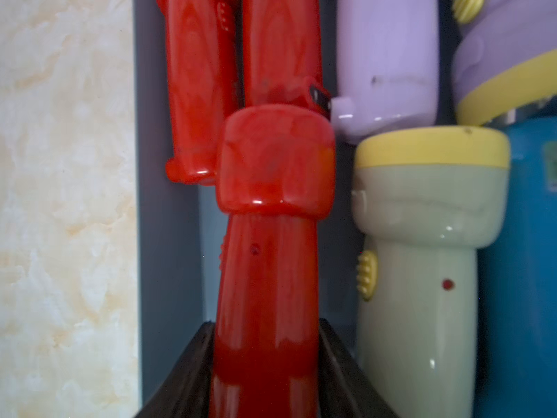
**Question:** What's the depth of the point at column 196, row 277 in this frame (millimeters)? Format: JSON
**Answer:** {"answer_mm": 134}

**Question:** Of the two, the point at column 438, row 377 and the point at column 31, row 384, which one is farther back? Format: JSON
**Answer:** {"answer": "point at column 31, row 384"}

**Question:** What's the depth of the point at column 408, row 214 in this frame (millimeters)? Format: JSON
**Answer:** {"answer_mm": 75}

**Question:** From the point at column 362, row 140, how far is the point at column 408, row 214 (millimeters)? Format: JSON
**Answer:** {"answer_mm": 34}

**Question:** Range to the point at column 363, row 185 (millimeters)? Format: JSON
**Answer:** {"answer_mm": 84}

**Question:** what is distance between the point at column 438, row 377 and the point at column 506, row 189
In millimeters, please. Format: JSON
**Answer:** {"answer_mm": 56}

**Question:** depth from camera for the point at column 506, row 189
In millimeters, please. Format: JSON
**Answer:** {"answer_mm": 75}

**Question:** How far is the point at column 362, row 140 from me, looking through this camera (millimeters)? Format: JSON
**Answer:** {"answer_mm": 94}

